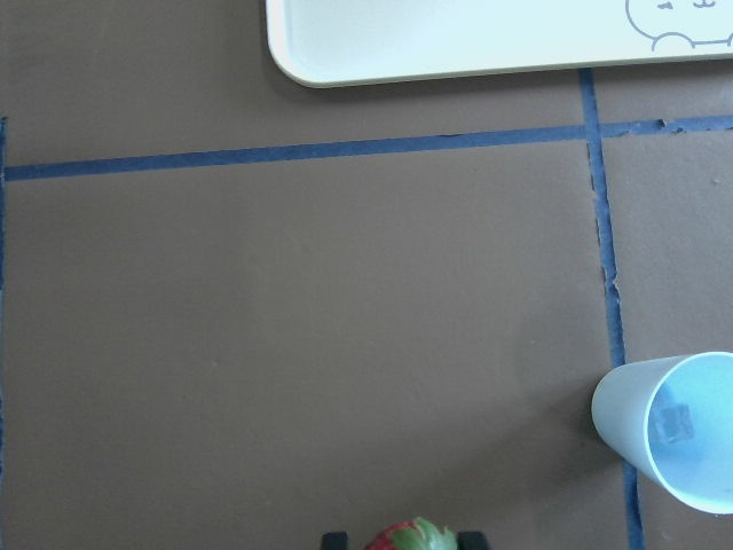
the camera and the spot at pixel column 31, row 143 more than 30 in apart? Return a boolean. False
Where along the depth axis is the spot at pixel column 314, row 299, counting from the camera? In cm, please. 35 cm
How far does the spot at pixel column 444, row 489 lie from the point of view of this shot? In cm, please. 33 cm
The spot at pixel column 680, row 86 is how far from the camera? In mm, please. 363 mm
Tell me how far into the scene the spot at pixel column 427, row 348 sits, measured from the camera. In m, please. 0.34 m
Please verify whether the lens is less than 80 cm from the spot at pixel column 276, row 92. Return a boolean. True
